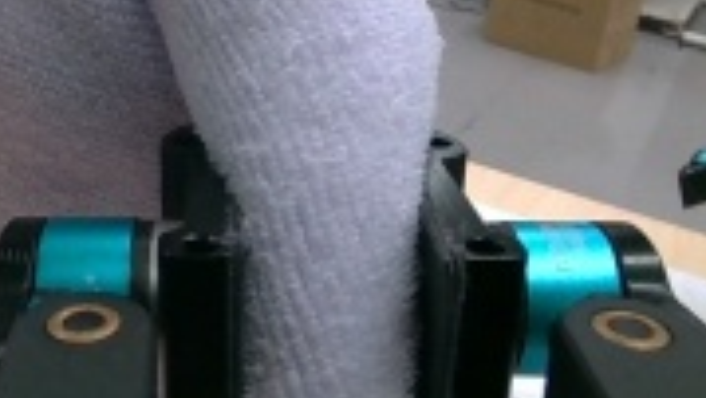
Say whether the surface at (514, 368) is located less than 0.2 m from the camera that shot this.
yes

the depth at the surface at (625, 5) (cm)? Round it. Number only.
293

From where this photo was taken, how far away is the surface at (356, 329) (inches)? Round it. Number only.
3

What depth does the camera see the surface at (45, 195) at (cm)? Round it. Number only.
11

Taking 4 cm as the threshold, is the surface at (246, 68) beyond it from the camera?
yes

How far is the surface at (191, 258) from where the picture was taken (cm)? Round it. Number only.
8

